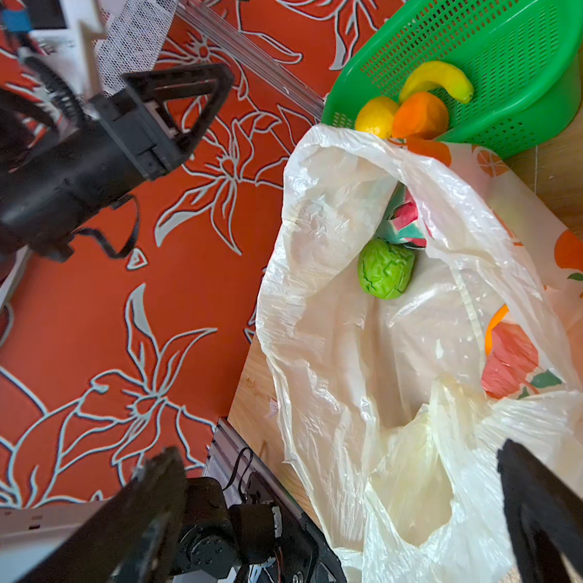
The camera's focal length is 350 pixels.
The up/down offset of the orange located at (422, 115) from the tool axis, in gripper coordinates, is 47 millimeters up.
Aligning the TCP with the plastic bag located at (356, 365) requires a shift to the right.
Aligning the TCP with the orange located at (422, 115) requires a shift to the right.
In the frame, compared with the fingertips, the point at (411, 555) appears lower.
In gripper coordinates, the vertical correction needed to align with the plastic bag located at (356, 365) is 177 millimeters down.
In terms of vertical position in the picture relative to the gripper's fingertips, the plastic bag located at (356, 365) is further up.
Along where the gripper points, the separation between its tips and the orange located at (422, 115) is 412 millimeters.
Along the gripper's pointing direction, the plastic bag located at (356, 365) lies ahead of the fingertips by 231 millimeters.
